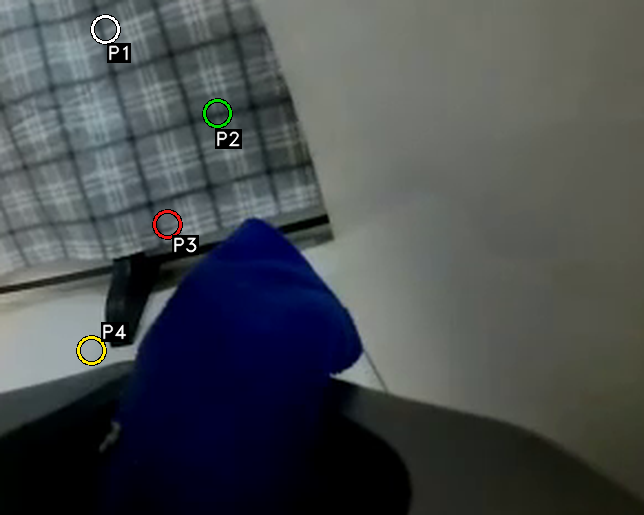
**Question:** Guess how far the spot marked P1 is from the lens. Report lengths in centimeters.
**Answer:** 25.1

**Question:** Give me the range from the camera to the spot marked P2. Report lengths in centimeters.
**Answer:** 32.6

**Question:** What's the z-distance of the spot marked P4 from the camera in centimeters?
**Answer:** 29.9

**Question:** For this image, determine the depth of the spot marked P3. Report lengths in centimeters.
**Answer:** 34.9

